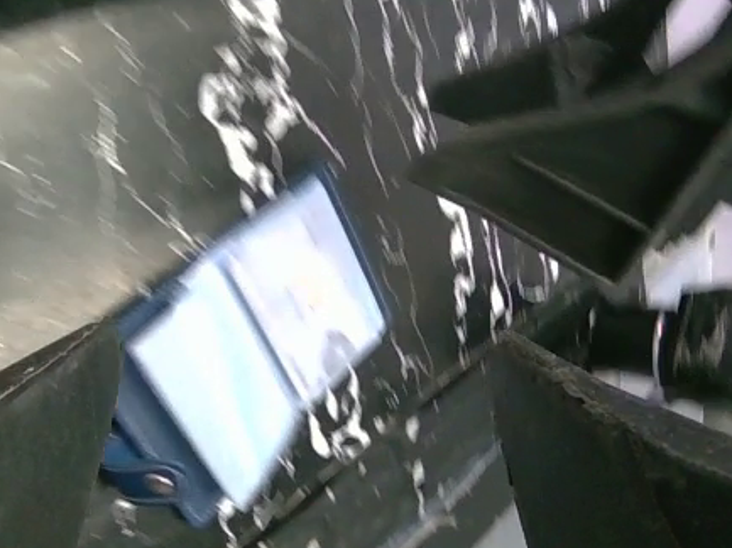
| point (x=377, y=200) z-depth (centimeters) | 37.9 |
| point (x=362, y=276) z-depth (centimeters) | 35.9 |
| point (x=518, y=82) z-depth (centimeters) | 28.8 |
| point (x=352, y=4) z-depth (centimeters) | 35.4 |
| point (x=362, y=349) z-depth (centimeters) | 36.2 |
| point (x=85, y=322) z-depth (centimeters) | 25.9 |
